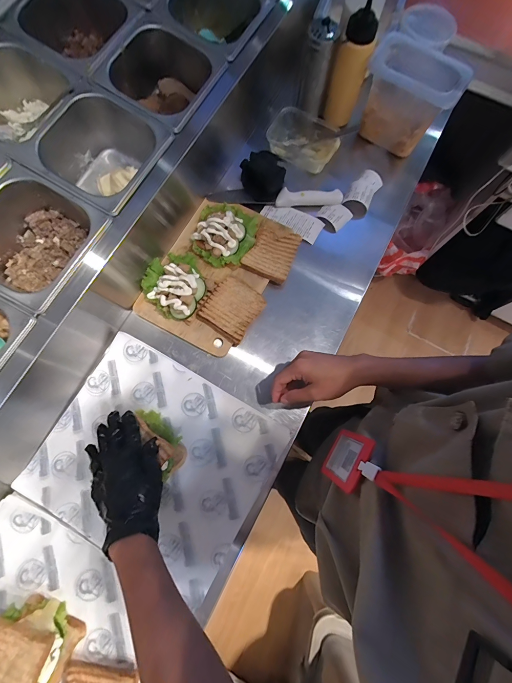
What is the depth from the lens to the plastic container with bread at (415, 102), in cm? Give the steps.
Edge pixels: (431, 48), (381, 147)
True size across the line of sight ~ 22.4 cm
Size in the image = sqrt((431 - 381)**2 + (147 - 48)**2) = 111 px
Focal length ~ 300 px
Distance from the camera = focal length * true size / size in the image = 300 * 22.4 / 111 = 60.5 cm
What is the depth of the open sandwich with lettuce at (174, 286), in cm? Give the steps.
Edge pixels: (174, 254), (174, 319)
True size across the line of sight ~ 11.8 cm
Size in the image = 319 - 254 = 65 px
Distance from the camera = focal length * true size / size in the image = 300 * 11.8 / 65 = 54.5 cm
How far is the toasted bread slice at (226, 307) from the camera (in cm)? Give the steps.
Edge pixels: (249, 286), (215, 330)
True size across the line of sight ~ 10.3 cm
Size in the image = sqrt((249 - 215)**2 + (330 - 286)**2) = 56 px
Distance from the camera = focal length * true size / size in the image = 300 * 10.3 / 56 = 55.2 cm
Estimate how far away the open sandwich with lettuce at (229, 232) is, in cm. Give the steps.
Edge pixels: (191, 236), (256, 236)
True size across the line of sight ~ 12.4 cm
Size in the image = 256 - 191 = 65 px
Distance from the camera = focal length * true size / size in the image = 300 * 12.4 / 65 = 57.2 cm
